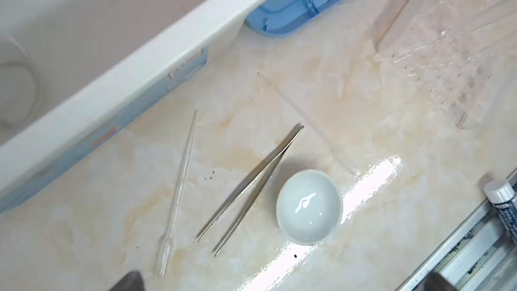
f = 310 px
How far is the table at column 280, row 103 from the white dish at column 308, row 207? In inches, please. ~3.9 in
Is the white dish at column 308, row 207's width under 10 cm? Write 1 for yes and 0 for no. 1
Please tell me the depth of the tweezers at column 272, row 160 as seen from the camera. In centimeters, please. ~30.5 cm
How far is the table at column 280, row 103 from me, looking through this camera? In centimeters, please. ~31.7 cm
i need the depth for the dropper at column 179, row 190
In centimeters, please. ~28.8 cm
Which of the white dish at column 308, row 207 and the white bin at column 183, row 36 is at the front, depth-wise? the white bin
